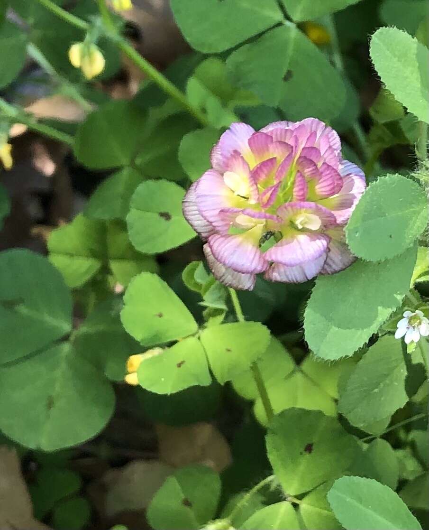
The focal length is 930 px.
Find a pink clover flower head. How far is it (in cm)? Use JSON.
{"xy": [275, 203], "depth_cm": 10.5}
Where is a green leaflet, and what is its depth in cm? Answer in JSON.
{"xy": [296, 77], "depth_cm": 13.3}
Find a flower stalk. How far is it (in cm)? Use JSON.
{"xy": [254, 365], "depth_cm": 12.6}
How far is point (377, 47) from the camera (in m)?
0.102
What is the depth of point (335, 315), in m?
0.104
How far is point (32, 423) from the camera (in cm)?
13.4
